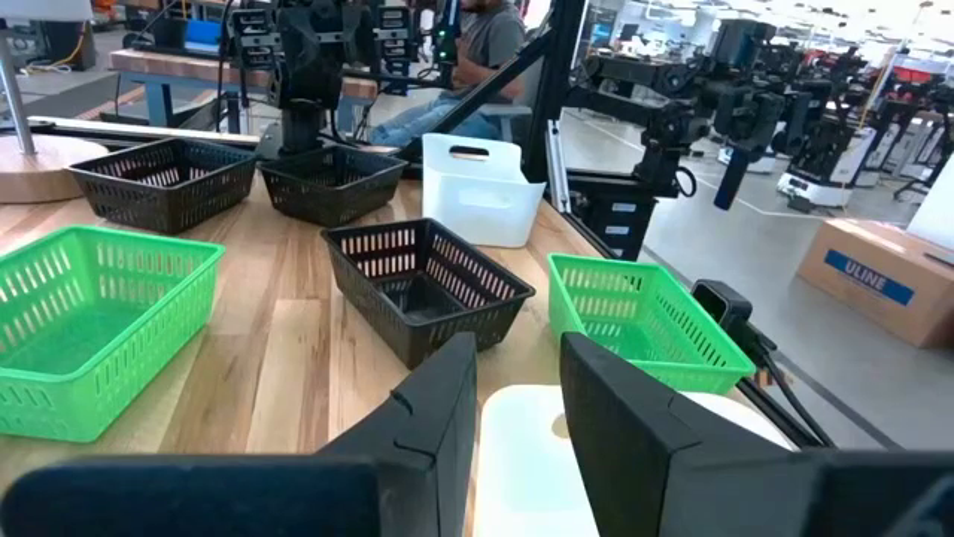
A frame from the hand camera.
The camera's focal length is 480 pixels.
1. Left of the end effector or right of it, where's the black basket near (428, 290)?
left
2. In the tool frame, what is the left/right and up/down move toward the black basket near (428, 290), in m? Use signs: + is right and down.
[-0.062, 0.119]
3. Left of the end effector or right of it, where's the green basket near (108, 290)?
left
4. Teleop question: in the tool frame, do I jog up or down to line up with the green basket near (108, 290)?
down
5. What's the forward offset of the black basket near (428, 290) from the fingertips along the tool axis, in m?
0.336
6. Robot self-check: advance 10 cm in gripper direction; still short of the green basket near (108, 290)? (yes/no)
Yes.
